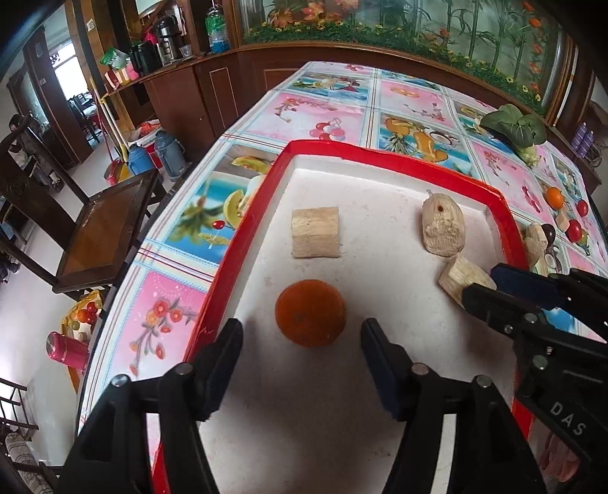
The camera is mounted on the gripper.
<question>How far off is the spot at pixel (418,264) from the red-rimmed white tray at (378,156) (centimeters)?</question>
<answer>Roughly 8.9cm.</answer>
<question>How far is the spot at pixel (339,429) from the spot at pixel (205,244) (centimeters)?</question>
<answer>Roughly 14.4cm.</answer>
<question>Distance from camera to the wooden chair at (106,227) minus distance to the spot at pixel (187,395): what is it (centimeters)?</question>
<answer>Roughly 46.8cm.</answer>
<question>For the log: distance between the orange at (310,313) and the wooden chair at (106,227) (centimeters)?</question>
<answer>Roughly 74.8cm.</answer>
<question>Which is nearer in depth, the red-rimmed white tray at (378,156) or the orange at (310,313)?</question>
<answer>The orange.</answer>
<question>Quick one: depth of the spot at pixel (422,149) (centimeters)?</question>
<answer>Roughly 21.3cm.</answer>
